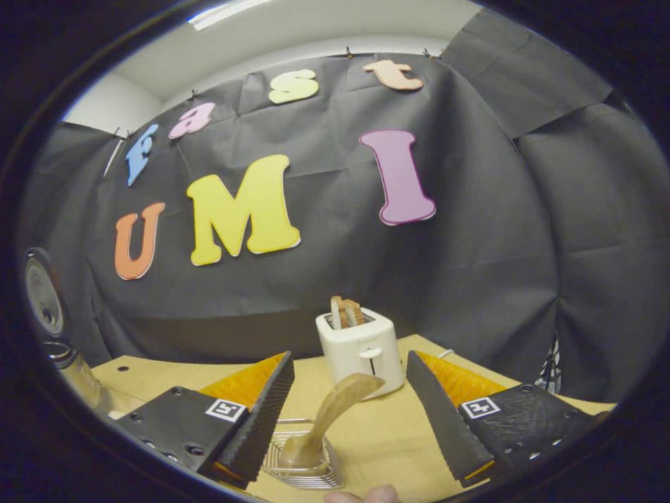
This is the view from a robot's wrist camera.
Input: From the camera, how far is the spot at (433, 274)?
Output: 564 millimetres
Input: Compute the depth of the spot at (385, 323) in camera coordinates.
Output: 369 millimetres
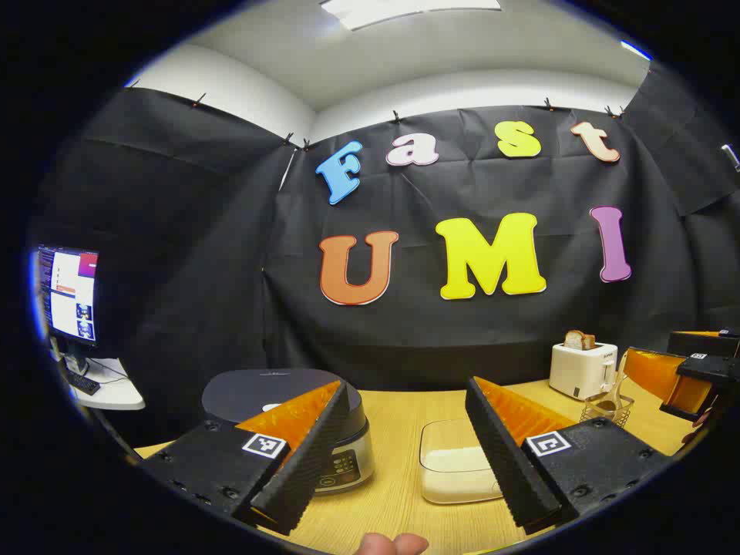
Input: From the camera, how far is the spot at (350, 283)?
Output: 853 millimetres
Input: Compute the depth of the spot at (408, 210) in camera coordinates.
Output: 831 millimetres
